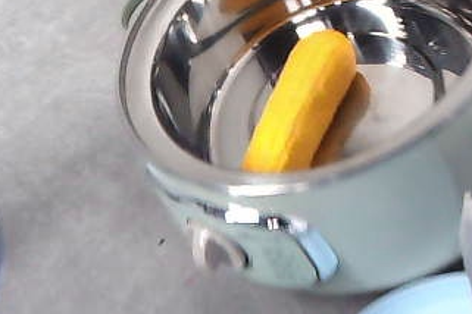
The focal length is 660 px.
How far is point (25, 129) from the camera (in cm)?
63.5
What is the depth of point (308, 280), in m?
0.355
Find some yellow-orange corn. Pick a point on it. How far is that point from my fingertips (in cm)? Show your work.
Where the fingertips would meet: pixel (237, 228), depth ≈ 13.4 cm
Yellow-orange corn: pixel (303, 103), depth ≈ 41.1 cm
Forward = object depth - fingertip depth = 41.1 - 13.4 = 27.7 cm
Right of the fingertips ≈ 4.1 cm
Down from the fingertips ≈ -2.4 cm
Total distance = √(forward² + right² + down²) = √(27.7² + 4.1² + (-2.4)²) = 28.1 cm
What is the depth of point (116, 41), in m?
0.667
